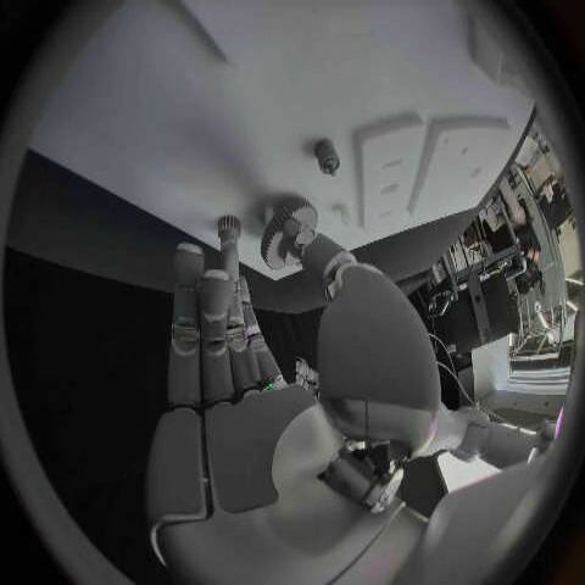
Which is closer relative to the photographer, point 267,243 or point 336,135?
point 336,135

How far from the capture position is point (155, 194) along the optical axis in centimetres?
9.3

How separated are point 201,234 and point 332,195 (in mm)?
131

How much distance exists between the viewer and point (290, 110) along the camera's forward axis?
7.1 centimetres

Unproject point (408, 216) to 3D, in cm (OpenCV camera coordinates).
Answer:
(16.1, -8.0, 17.4)

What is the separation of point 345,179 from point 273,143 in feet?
0.223

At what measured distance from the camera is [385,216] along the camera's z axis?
0.169 metres

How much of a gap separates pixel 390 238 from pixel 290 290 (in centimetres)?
23.9

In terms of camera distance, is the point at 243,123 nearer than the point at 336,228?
Yes

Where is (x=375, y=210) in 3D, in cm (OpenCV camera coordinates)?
(9.7, -7.2, 15.6)

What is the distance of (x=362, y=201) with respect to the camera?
144 millimetres

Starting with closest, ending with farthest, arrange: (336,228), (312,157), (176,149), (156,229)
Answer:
(176,149)
(312,157)
(156,229)
(336,228)

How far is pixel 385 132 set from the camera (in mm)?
78

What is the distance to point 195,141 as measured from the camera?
0.242 ft

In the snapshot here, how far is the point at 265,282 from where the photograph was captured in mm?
315

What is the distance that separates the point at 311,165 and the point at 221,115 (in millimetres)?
68

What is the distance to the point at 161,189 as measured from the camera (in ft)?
0.302
